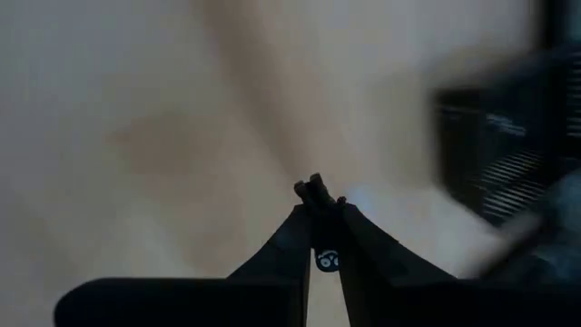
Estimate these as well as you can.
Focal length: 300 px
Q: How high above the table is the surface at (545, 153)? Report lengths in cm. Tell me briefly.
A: It's 2.0 cm up.
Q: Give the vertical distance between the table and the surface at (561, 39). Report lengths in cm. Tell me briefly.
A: It's 1.7 cm up.
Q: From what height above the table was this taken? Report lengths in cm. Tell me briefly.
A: The camera is at 16.3 cm.
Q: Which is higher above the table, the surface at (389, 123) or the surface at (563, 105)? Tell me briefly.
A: The surface at (563, 105) is higher.
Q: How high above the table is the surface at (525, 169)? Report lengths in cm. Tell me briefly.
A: Its height is 2.0 cm.
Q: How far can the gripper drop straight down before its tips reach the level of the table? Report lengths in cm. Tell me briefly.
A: The drop is 7.5 cm.
